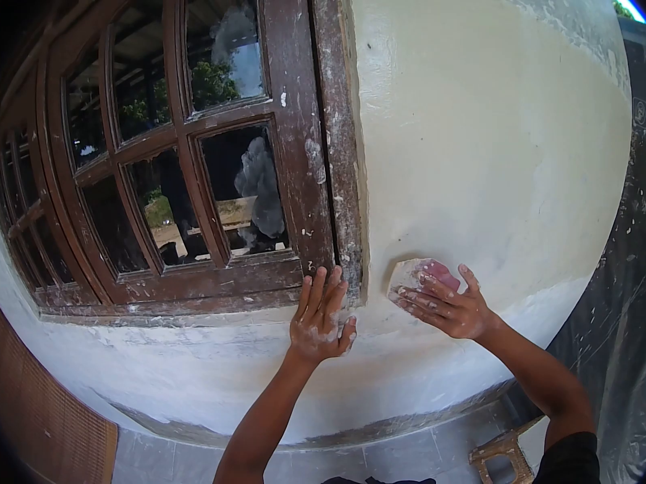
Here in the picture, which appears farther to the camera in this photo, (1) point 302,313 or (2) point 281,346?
(2) point 281,346

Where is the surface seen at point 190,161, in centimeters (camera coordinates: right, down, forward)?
(-17.8, -10.8, 28.5)

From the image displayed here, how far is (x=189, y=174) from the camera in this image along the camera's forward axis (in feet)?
0.971

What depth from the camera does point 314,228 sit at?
0.355 m

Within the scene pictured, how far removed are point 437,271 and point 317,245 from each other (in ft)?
0.581

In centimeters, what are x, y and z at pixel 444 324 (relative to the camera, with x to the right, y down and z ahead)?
(17.2, 11.8, 30.8)

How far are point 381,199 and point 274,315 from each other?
262 millimetres

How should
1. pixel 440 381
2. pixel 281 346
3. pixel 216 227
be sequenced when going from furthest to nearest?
1. pixel 440 381
2. pixel 281 346
3. pixel 216 227

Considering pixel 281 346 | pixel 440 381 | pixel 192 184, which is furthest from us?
pixel 440 381

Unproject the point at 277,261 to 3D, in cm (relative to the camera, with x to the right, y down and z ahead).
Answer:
(-7.1, 3.1, 38.0)

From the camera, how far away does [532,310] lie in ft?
1.596

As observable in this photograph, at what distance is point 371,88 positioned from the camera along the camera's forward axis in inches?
9.19

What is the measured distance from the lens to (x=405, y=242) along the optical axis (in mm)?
340

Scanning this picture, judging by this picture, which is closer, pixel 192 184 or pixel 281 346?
pixel 192 184

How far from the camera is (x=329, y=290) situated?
0.348 meters

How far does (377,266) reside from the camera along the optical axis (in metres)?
0.358

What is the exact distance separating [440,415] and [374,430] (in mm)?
352

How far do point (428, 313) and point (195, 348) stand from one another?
44.0 centimetres

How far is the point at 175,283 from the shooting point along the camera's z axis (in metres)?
0.384

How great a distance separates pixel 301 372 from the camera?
35.4 cm

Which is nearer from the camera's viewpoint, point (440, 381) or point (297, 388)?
point (297, 388)

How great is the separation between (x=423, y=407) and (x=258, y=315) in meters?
0.805

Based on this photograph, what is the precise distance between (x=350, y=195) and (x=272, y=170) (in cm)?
11.1
